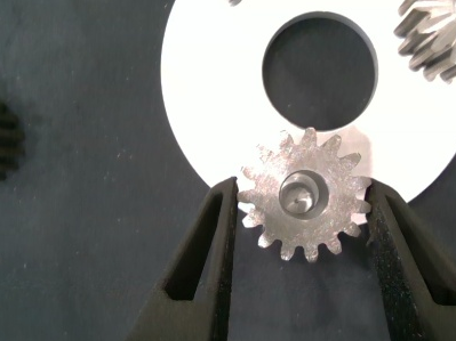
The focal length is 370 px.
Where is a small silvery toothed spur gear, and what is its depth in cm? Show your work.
Pixel: (304, 199)
Opposite edges: (247, 216), (362, 178)
Size in pixels = √((362 − 247)² + (216 − 178)²) = 121 px
True size ≈ 3.8 cm
Distance from the camera = focal length × true size / size in pixels = 370 × 3.8 / 121 = 11.6 cm
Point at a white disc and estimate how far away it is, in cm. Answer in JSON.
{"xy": [405, 135], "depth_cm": 16.1}
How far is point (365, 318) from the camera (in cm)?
17.9
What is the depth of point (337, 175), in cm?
11.6
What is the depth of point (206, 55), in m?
0.160
